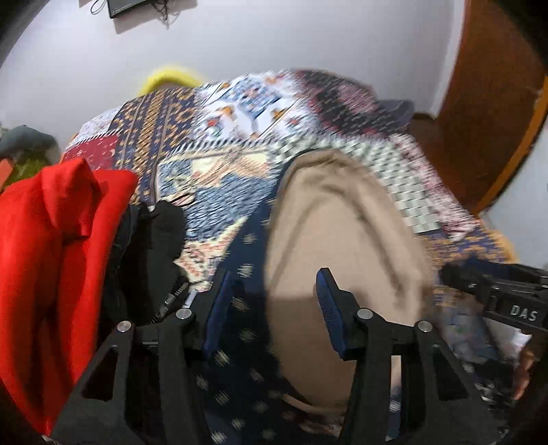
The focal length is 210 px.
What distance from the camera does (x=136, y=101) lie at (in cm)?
32.6

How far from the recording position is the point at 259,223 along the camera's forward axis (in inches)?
6.33

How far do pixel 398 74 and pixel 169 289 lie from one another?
1737 millimetres

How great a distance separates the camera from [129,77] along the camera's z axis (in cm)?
68.1

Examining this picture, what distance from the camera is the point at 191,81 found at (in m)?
0.848

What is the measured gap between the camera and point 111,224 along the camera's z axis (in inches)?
4.54

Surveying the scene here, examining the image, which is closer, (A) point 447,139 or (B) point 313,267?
(B) point 313,267

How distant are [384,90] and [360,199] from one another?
59.27 inches

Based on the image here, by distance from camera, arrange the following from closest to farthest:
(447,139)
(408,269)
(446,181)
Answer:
(408,269), (446,181), (447,139)

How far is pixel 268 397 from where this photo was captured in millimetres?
112

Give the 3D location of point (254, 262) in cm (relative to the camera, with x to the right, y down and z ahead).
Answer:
(-1.5, 3.0, 14.7)

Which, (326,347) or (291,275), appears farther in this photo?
(291,275)

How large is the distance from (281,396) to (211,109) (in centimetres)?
38.3

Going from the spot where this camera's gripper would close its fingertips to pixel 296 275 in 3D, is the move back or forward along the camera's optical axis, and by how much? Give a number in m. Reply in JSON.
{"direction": "forward", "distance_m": 0.028}

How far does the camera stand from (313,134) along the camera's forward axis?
1.041ft

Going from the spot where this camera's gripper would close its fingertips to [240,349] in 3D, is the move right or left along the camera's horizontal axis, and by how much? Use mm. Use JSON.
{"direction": "left", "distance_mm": 24}

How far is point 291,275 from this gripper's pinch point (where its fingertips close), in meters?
0.031

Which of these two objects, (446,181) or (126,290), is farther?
(446,181)

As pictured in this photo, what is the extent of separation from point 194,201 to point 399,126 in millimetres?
445

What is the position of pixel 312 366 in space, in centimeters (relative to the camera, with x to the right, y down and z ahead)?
(2.6, 10.4, 12.2)

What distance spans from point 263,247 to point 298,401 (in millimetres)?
123

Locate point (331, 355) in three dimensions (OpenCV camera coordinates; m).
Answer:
(0.040, 0.096, 0.124)

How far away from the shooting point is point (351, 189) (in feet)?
0.703

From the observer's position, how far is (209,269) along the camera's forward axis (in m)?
0.162

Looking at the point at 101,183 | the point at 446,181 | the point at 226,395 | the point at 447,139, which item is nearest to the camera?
the point at 226,395

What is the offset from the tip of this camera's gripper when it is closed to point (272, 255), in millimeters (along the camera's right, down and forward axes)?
(-2, -9, 24)

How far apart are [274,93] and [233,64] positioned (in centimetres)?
79.3
